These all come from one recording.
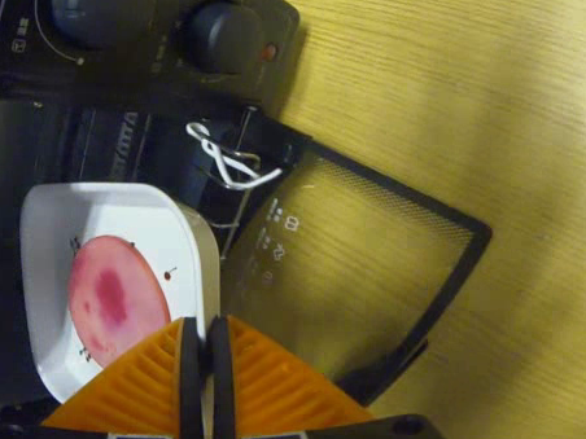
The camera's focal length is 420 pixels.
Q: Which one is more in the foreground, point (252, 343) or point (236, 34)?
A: Point (252, 343).
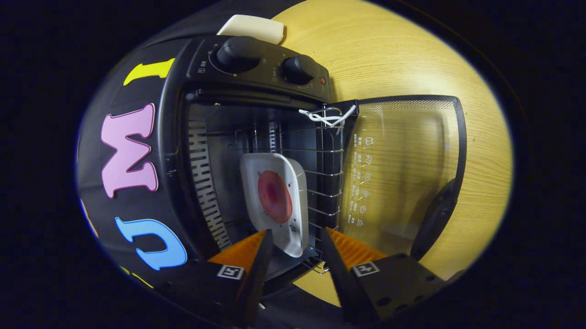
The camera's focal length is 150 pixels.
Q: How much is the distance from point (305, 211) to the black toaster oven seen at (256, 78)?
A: Roughly 6.1 in.
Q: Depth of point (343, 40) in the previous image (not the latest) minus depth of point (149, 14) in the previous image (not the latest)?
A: Roughly 3.9 in.
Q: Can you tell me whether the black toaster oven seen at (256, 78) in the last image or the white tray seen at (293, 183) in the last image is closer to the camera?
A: The black toaster oven.
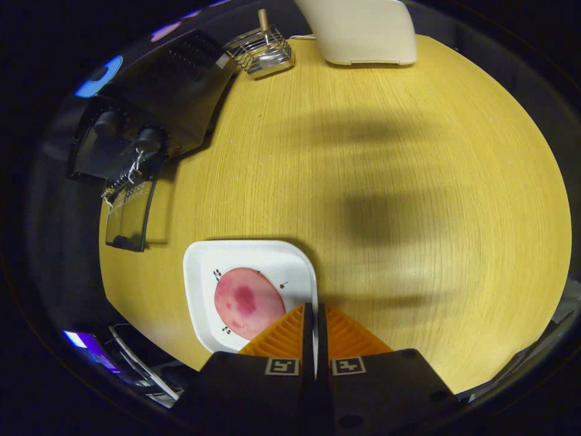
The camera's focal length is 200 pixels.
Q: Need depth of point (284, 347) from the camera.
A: Roughly 3.3 in.
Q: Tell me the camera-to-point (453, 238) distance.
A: Roughly 4.5 in.
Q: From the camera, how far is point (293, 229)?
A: Roughly 6.7 in.
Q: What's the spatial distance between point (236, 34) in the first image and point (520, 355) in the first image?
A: Roughly 9.5 in.
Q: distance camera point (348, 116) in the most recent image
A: Roughly 6.5 in.
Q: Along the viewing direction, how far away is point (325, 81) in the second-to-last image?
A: Roughly 5.9 in.
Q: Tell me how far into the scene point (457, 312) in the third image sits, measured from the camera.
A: Roughly 3.9 in.
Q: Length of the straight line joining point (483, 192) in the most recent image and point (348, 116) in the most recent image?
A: Roughly 5.8 in.
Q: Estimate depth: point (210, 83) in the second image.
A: Roughly 2.9 in.
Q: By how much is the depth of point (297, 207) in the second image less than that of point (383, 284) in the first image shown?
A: 3.6 in.
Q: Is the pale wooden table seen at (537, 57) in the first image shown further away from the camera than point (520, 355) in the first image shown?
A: No.
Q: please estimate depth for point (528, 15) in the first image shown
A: Roughly 6.7 in.
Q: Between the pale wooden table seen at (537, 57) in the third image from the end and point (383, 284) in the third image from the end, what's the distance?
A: Roughly 6.5 in.
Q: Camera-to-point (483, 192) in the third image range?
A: Roughly 4.1 in.
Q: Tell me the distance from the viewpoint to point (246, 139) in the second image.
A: Roughly 10.8 in.
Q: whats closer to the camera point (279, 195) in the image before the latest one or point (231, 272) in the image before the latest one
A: Point (231, 272) in the image before the latest one.
